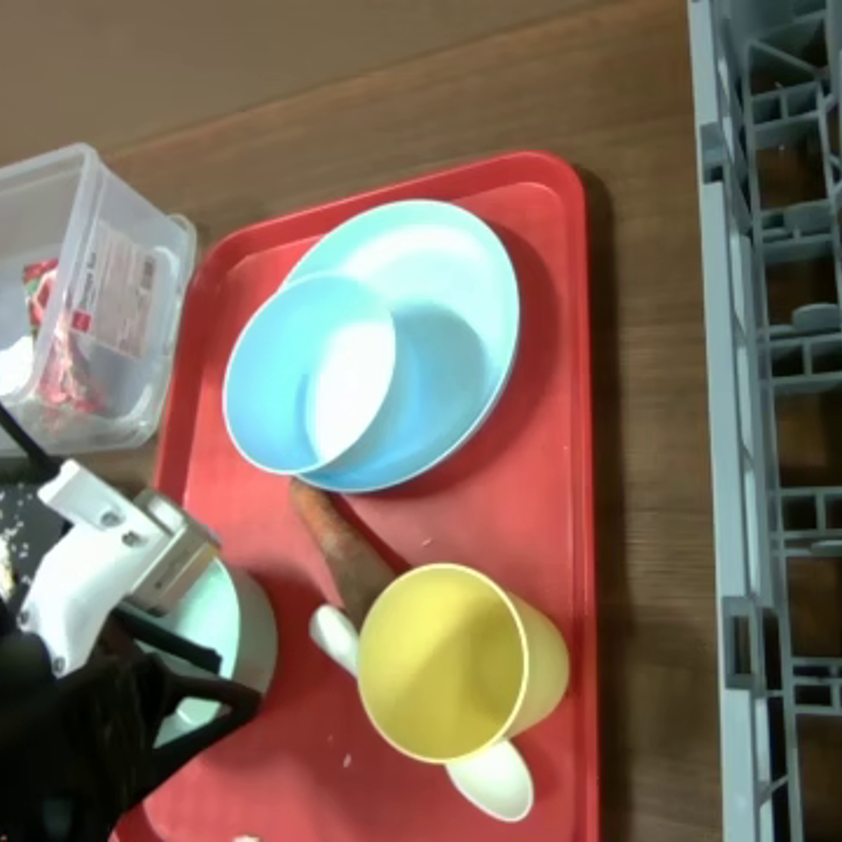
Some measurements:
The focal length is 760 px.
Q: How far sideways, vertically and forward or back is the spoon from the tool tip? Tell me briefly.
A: I'd say 0.2 inches left, 8.9 inches down and 7.1 inches forward.
